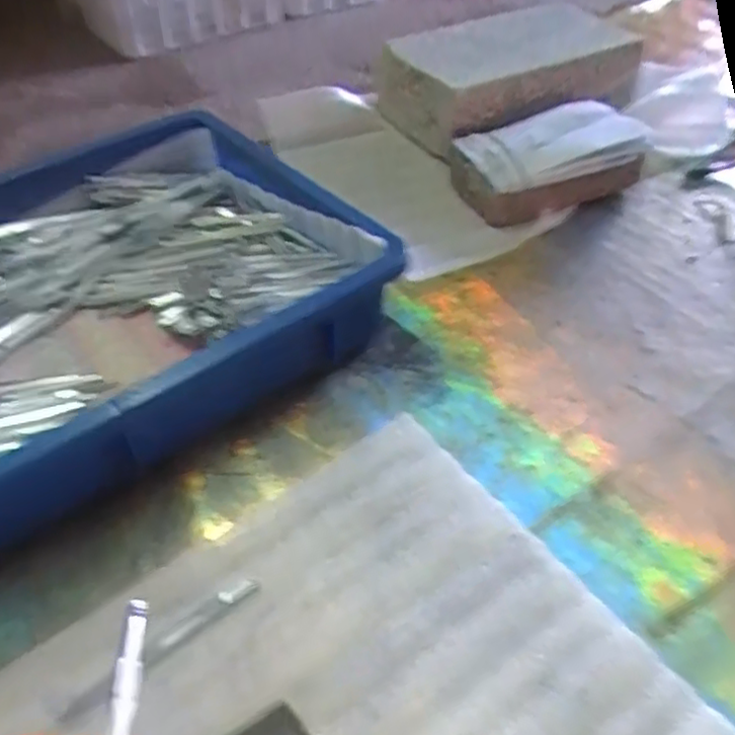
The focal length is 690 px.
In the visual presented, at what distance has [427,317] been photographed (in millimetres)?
524

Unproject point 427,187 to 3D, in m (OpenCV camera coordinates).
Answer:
(0.055, -0.164, 0.628)

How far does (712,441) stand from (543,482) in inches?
4.62

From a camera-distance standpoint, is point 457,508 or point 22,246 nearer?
point 457,508

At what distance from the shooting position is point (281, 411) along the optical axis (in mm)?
451

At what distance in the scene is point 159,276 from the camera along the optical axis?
51.9 centimetres

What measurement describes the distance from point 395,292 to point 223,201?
174 millimetres

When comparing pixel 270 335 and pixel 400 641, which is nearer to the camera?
pixel 400 641

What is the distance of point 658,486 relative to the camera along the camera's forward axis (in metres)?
0.410

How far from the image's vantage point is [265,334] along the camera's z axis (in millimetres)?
396

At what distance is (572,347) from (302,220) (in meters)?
0.220

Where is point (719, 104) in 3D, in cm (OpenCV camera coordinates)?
(37.0, -27.6, 72.2)

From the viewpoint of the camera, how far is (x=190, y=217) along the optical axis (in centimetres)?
56.3

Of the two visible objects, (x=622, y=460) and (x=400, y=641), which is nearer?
(x=400, y=641)

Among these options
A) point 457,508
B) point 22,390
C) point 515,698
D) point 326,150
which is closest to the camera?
point 515,698

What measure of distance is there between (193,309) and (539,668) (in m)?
0.309

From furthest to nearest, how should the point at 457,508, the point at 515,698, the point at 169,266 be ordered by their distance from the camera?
the point at 169,266 → the point at 457,508 → the point at 515,698

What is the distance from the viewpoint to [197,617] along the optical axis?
1.161 ft

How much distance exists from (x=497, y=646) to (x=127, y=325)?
33.9 cm

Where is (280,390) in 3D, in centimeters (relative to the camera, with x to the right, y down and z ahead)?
(-5.7, 1.5, 45.3)

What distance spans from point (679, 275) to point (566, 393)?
0.568ft

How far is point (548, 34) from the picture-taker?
0.753 metres

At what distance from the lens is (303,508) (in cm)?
40.2
